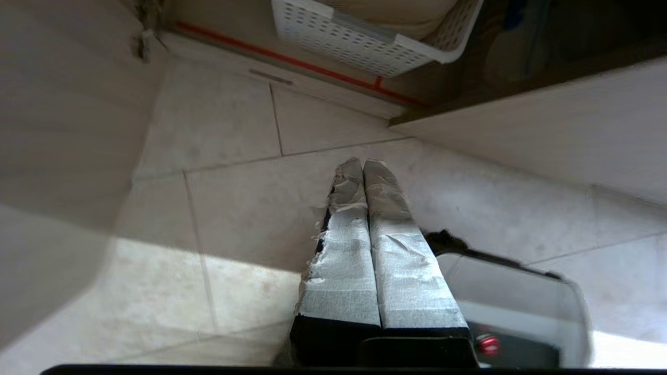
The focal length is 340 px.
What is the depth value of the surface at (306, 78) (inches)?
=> 21.6
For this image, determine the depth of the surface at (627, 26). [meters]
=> 0.423
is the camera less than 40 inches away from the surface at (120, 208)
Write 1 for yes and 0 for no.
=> 1
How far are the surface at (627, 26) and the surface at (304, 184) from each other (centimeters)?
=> 53.2
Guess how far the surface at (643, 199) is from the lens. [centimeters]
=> 78.3
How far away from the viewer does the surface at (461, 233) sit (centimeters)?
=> 74.7
